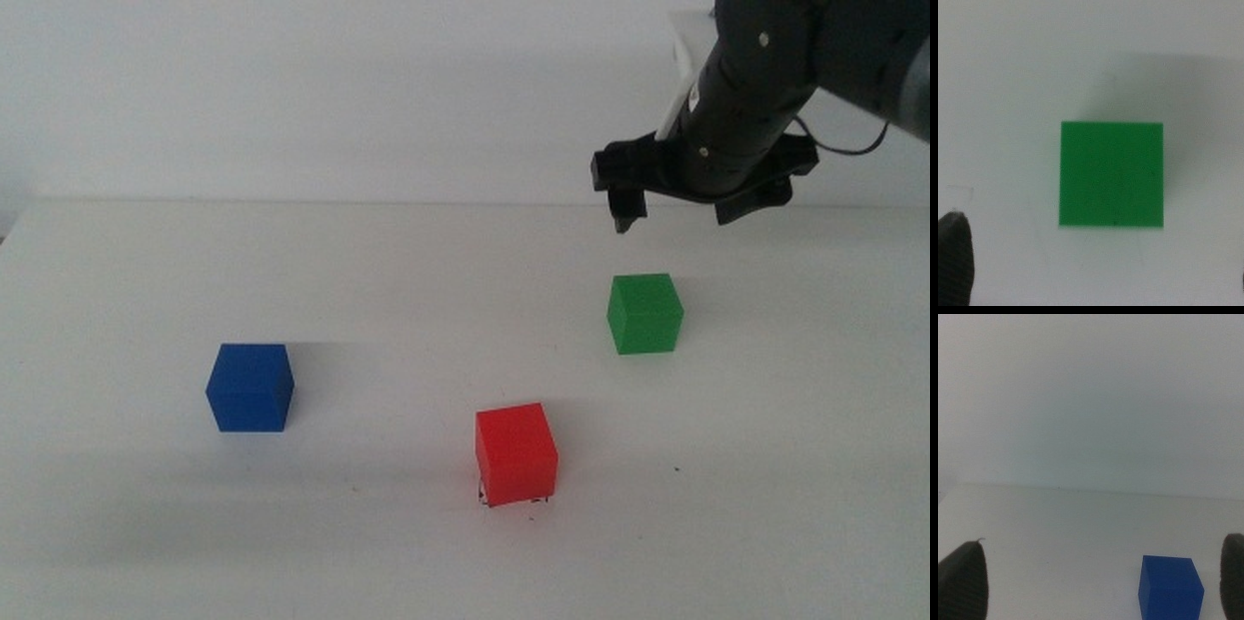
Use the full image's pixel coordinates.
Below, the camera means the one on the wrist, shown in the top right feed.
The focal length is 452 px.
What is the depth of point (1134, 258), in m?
0.259
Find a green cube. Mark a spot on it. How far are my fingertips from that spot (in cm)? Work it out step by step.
Where the fingertips would meet: at (1108, 249), depth ≈ 11.9 cm
Green cube: at (1111, 174), depth ≈ 21.5 cm
Forward = object depth - fingertip depth = 21.5 - 11.9 = 9.6 cm
Right of the fingertips ≈ 0.7 cm
Down from the fingertips ≈ -1.0 cm
Total distance = √(forward² + right² + down²) = √(9.6² + 0.7² + (-1.0)²) = 9.7 cm
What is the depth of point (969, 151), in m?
0.261
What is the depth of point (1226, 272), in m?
0.258
